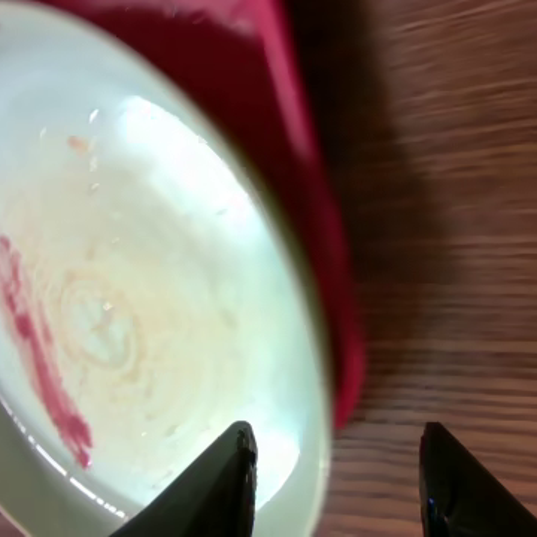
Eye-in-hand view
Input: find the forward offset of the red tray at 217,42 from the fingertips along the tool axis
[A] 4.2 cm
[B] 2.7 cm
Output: A
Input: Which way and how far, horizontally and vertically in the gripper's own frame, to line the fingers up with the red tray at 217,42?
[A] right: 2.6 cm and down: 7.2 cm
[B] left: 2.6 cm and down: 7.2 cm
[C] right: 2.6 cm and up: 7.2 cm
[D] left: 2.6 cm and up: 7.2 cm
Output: D
